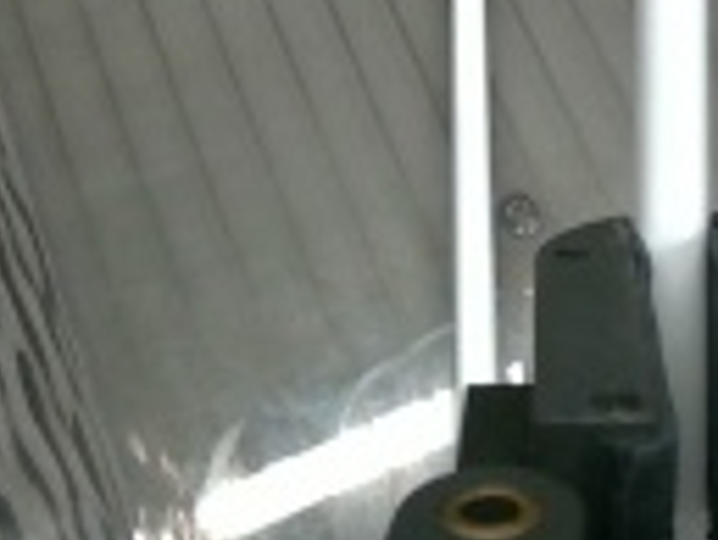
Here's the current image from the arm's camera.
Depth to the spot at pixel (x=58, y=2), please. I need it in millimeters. 226 millimeters.
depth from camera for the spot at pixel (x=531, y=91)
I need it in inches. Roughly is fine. 8 inches.
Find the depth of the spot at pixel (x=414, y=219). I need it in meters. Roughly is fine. 0.20 meters.
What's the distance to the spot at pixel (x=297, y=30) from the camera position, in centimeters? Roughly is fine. 22 centimeters.
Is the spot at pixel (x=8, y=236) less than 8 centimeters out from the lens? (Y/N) N.
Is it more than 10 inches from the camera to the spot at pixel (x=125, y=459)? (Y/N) N.
